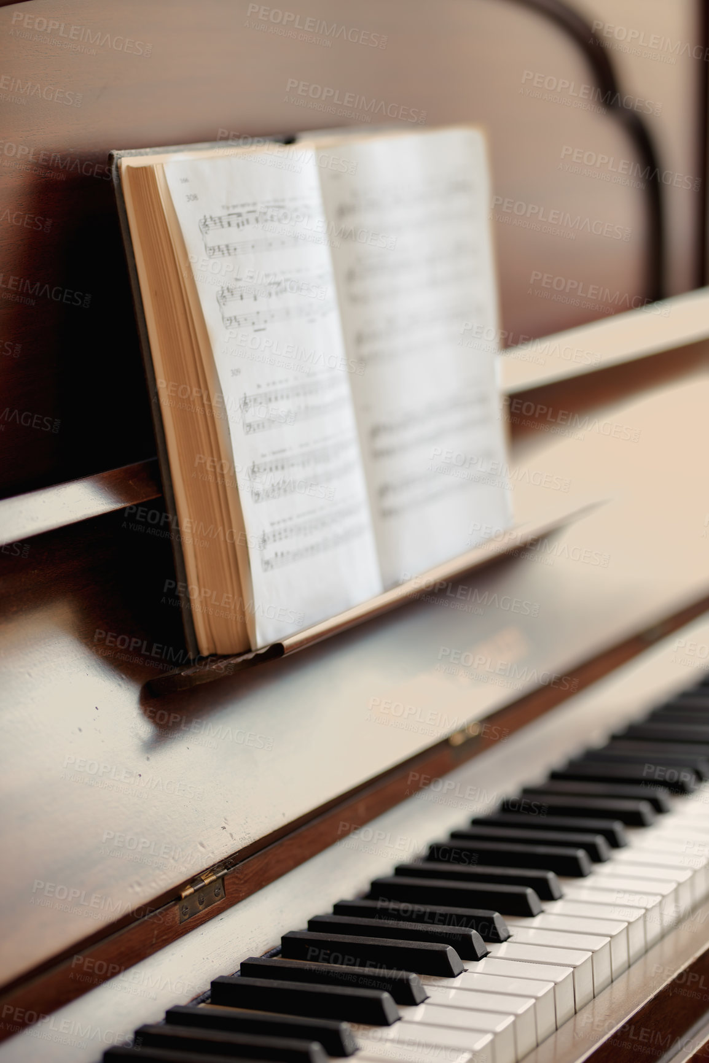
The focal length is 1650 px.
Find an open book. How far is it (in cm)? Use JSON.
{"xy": [318, 369], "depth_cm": 76.9}
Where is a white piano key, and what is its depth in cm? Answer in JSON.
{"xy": [508, 990], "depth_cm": 70.5}
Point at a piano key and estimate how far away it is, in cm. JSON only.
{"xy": [306, 998], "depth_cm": 69.3}
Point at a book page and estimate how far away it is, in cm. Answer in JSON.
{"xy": [279, 380], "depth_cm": 74.8}
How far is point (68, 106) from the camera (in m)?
0.697
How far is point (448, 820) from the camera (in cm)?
87.3
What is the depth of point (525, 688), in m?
0.951
